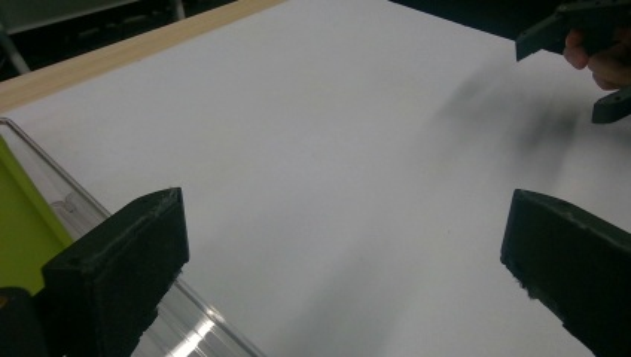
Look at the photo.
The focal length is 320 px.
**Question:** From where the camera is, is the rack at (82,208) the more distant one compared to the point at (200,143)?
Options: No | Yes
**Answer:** No

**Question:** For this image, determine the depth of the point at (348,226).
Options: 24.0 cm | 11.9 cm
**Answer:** 24.0 cm

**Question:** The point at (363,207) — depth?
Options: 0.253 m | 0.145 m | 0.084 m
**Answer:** 0.253 m

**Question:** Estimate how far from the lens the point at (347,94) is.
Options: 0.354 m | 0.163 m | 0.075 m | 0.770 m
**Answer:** 0.354 m

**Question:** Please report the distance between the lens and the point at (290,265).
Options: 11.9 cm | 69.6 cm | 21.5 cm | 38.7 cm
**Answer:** 21.5 cm

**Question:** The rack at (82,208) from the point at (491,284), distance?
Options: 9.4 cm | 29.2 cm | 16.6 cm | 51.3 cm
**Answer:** 29.2 cm

